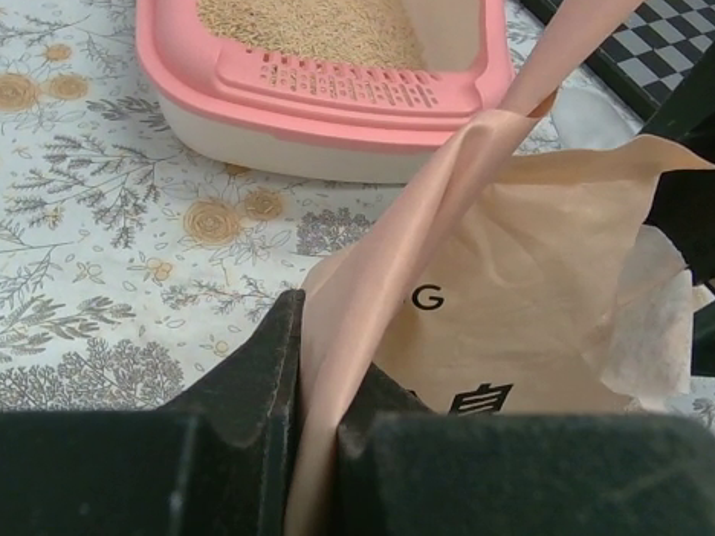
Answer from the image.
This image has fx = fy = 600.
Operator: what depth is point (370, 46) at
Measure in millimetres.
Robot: 539
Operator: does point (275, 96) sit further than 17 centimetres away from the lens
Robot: yes
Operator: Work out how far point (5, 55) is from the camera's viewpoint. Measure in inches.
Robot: 17.0
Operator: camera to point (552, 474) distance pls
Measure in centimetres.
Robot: 3.3
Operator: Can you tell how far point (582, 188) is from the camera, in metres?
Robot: 0.138
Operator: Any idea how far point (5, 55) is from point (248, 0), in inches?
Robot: 8.1
